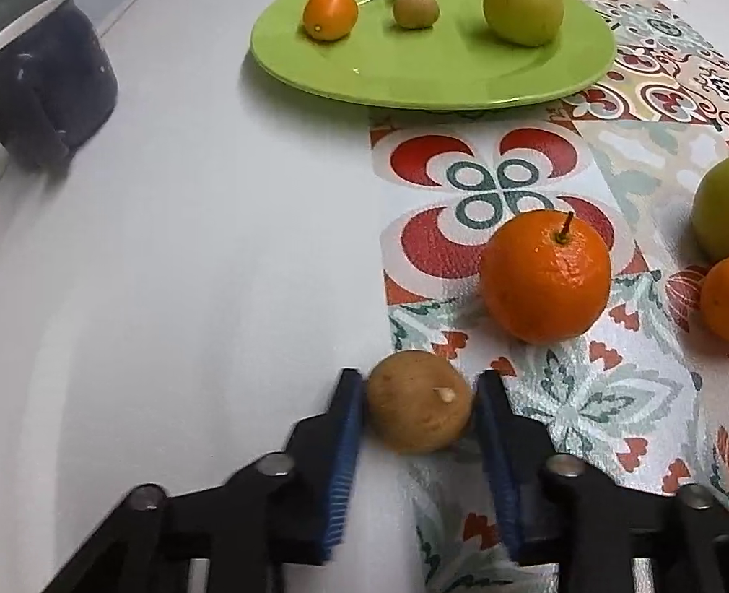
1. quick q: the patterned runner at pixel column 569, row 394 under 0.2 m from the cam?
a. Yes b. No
a
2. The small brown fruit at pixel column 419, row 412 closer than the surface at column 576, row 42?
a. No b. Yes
b
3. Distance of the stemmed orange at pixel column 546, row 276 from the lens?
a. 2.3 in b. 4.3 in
b
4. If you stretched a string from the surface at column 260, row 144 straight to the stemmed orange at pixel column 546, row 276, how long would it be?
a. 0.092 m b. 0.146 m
b
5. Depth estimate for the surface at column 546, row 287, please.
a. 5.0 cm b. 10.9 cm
b
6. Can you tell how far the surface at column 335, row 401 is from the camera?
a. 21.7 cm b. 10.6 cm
b
